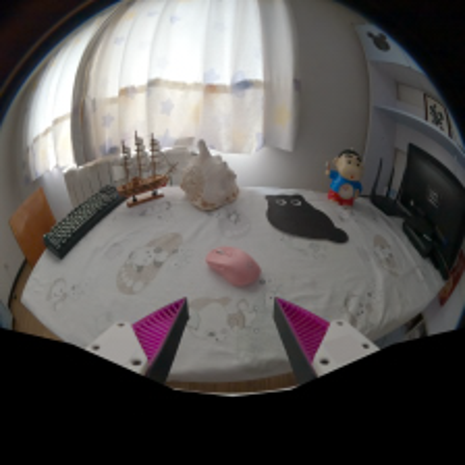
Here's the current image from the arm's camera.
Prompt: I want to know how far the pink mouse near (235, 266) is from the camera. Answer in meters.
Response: Looks like 0.319 meters.

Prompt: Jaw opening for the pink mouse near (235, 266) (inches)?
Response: Best guess: 2.4 inches.

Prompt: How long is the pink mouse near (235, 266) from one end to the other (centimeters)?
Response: 9.6 centimeters, roughly.

